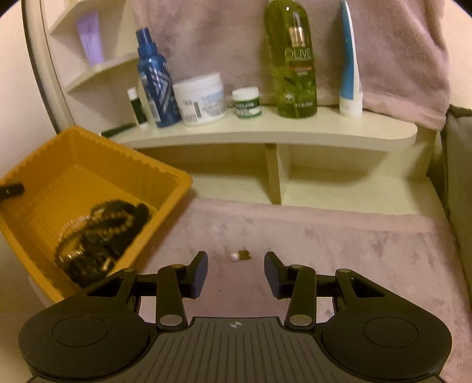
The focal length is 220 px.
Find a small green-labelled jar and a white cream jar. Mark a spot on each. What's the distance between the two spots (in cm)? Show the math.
Small green-labelled jar: at (246, 103), depth ≈ 24.1 cm
White cream jar: at (202, 99), depth ≈ 24.3 cm
Gap in the image plane ≈ 5.3 cm
Depth gap = 24.3 − 24.1 = 0.2 cm
Total distance = √(gap in the image plane² + depth gap²) = √(5.3² + 0.2²) = 5.3 cm
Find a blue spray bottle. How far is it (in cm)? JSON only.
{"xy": [156, 79], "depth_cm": 25.3}
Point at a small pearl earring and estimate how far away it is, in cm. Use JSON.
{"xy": [234, 257], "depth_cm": 22.1}
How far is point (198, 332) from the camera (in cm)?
5.2
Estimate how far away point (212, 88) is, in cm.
24.0
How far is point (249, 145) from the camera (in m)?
0.34
